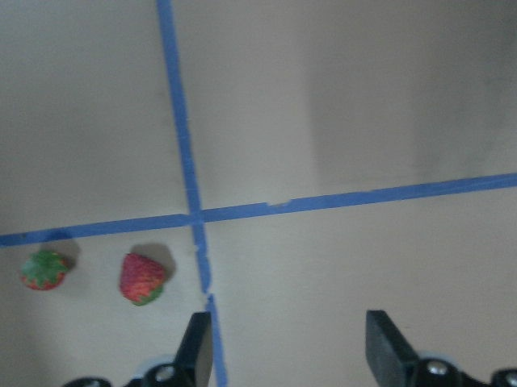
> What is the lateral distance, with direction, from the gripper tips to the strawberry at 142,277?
0.102 m left
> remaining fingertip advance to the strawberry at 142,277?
~0.122 m
